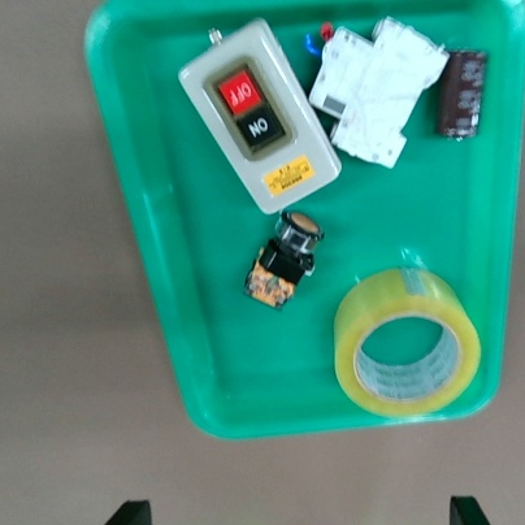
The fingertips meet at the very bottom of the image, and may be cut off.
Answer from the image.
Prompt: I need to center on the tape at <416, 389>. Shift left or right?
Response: right

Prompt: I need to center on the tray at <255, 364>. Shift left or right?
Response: left

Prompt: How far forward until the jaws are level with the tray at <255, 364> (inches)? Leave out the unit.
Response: 10.9

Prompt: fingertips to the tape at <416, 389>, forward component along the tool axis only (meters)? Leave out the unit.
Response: 0.249

